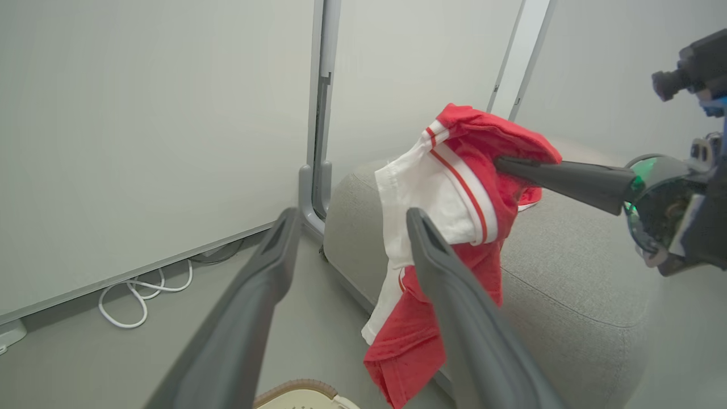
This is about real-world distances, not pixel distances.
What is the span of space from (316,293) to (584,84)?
1.347m

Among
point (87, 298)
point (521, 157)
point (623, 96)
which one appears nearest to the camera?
point (521, 157)

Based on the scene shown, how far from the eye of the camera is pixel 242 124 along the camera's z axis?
0.639m

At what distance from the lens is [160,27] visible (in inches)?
18.27

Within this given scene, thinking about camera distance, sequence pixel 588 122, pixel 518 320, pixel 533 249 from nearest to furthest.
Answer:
pixel 518 320 → pixel 533 249 → pixel 588 122

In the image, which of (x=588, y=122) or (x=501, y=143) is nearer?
(x=501, y=143)

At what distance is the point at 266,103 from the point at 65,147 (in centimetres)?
37.5

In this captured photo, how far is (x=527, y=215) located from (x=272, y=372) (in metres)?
0.545

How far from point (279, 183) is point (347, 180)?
27.5cm

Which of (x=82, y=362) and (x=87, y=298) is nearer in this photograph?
(x=82, y=362)

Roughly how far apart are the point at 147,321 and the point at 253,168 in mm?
409

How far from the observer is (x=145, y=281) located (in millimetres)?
664

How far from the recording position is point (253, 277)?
76mm

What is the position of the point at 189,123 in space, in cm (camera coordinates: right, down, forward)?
(-35.8, -15.0, 56.2)

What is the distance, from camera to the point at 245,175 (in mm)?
699

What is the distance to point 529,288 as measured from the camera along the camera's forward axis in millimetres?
348

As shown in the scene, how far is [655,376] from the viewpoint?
0.586 metres

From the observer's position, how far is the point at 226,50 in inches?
21.72

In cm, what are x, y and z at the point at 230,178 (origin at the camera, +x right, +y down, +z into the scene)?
(-32.6, -4.4, 67.5)

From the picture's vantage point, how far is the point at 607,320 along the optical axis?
1.019 feet

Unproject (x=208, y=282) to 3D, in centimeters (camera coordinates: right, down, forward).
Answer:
(-39.3, 21.9, 69.6)

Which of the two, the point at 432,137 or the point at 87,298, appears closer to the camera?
the point at 432,137

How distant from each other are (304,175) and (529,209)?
593 millimetres
